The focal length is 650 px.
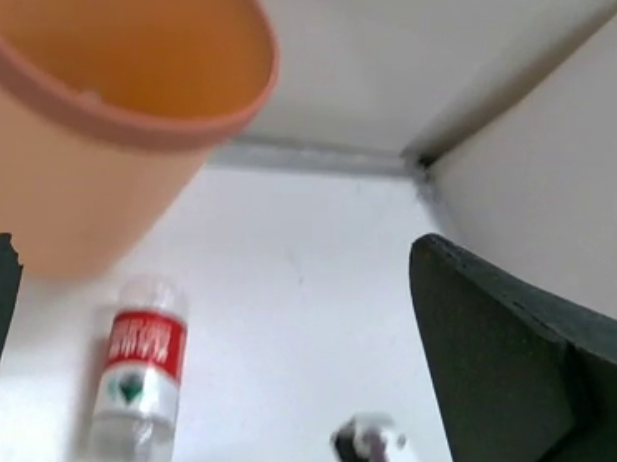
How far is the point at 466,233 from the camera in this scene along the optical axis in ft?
3.23

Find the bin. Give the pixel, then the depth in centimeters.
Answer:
[83,98], 36.0 centimeters

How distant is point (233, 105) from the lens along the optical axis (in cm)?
49.1

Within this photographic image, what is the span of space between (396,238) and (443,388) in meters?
0.73

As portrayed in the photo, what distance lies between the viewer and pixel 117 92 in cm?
57.8

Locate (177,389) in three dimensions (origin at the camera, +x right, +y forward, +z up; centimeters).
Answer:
(-10.6, 52.3, -12.6)

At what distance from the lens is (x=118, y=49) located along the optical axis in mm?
555

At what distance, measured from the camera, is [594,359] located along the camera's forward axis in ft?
0.26

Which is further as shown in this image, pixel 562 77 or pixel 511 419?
pixel 562 77

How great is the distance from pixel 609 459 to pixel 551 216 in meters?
0.87

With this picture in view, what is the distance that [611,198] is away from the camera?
0.84 metres

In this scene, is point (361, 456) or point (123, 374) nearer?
point (361, 456)

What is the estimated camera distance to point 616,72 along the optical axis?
0.83m

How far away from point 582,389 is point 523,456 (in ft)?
0.07

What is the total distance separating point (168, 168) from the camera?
43.2 cm

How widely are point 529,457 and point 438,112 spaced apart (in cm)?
86.4

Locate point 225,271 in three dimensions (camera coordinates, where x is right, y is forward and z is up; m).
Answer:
(-0.087, 0.672, -0.041)

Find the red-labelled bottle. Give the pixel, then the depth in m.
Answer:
(137, 374), 0.498 m

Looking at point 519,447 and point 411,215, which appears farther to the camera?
point 411,215
